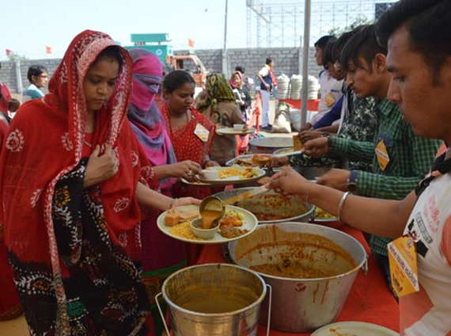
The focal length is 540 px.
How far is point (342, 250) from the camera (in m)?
1.757
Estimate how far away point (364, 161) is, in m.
2.475
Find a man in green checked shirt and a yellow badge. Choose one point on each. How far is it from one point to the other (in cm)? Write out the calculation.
Man in green checked shirt: pixel (388, 143), depth ≈ 188.3 cm
Yellow badge: pixel (403, 266), depth ≈ 128.1 cm
Offset in the image plane ≈ 34.8 cm
Depth offset = 188.3 - 128.1 = 60.2 cm
Distance = sqrt(offset in the image plane^2 + depth offset^2) = sqrt(34.8^2 + 60.2^2) = 69.5 cm
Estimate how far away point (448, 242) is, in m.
1.168
